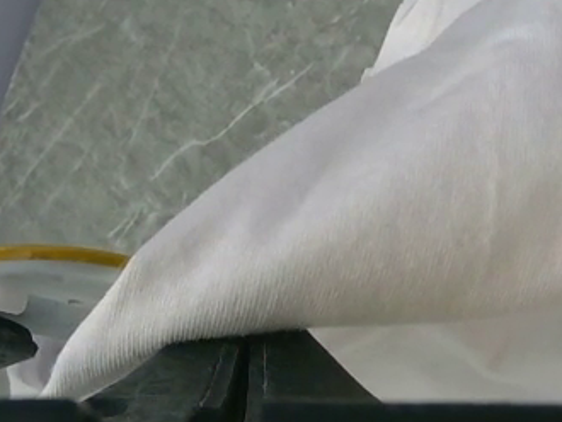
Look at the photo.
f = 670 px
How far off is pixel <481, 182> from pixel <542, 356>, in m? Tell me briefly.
Straight-line distance, pixel <542, 356> to pixel <481, 182>: 0.090 m.

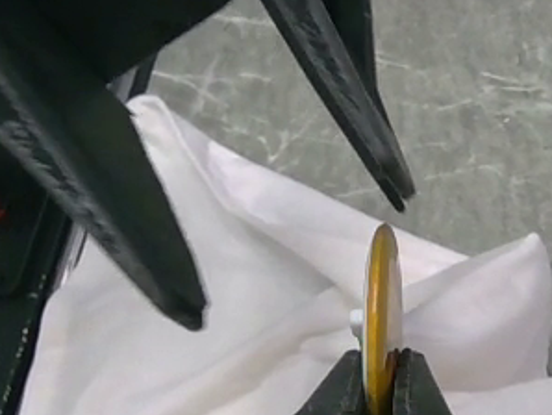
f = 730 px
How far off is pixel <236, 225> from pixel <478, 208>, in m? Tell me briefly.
Straight-line distance, pixel <478, 208> to pixel <236, 225>: 0.149 m.

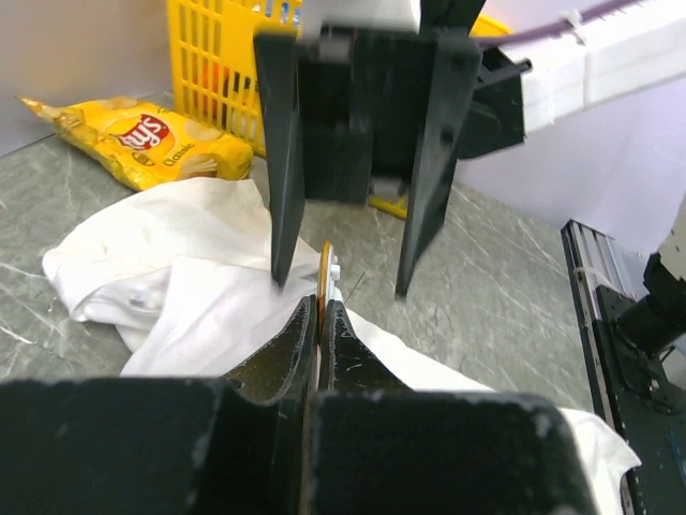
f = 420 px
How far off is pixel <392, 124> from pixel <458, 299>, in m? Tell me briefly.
Straight-line distance, pixel <458, 299> to pixel <392, 124>: 0.348 m.

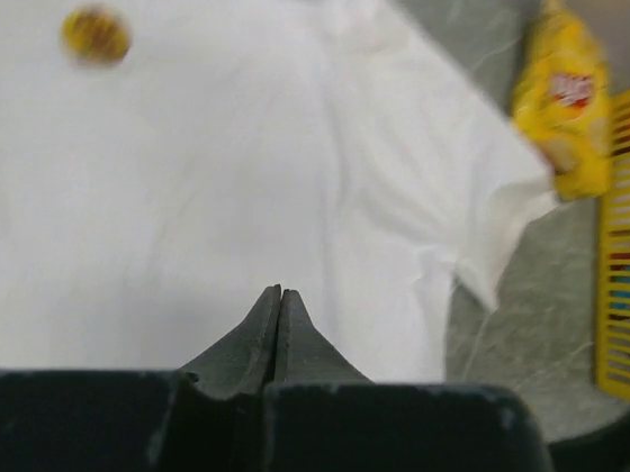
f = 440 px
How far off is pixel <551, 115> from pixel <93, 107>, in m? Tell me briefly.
Straight-line distance, pixel <93, 107> to pixel <551, 115>: 0.478 m.

